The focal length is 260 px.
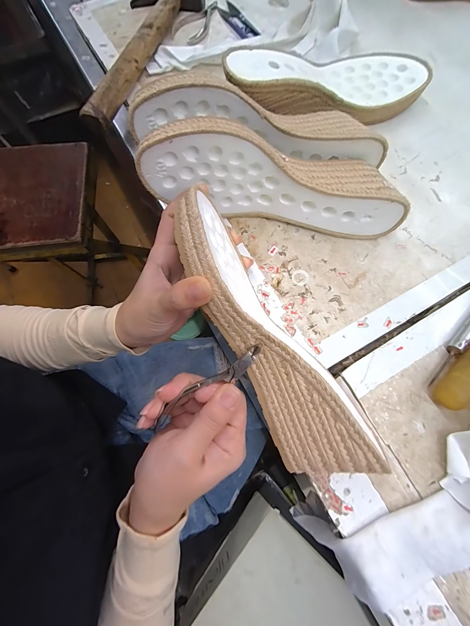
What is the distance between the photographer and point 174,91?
0.214 metres

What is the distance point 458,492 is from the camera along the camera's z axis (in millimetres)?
208

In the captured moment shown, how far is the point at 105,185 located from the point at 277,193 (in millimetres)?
1333

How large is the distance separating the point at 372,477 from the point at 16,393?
29.3 centimetres

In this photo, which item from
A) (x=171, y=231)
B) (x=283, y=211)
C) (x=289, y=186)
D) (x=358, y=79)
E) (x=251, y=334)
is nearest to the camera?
(x=251, y=334)

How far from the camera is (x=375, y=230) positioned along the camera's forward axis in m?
0.272

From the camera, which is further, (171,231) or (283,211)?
(283,211)

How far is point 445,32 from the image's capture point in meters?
0.369

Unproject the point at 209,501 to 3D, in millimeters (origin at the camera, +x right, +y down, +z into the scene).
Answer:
(-36, 268, 365)

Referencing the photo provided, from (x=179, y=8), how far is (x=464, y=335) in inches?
22.82

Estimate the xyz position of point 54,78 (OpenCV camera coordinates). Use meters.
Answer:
(-0.675, -0.878, 0.964)

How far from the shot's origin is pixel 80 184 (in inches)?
24.74

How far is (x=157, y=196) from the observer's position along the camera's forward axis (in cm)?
24.4

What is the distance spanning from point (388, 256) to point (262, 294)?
0.141m

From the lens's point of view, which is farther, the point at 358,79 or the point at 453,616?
the point at 358,79

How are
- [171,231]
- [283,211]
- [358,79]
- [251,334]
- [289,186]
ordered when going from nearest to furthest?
1. [251,334]
2. [171,231]
3. [289,186]
4. [283,211]
5. [358,79]

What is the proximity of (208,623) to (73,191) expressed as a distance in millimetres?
842

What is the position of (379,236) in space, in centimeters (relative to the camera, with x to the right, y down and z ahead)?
(15.7, -8.3, 28.0)

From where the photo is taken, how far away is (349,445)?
0.581ft

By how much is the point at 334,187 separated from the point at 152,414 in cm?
25.0

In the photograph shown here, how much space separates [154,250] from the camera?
0.729 ft

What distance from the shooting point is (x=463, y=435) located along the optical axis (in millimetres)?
212

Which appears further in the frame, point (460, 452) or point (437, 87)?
point (437, 87)
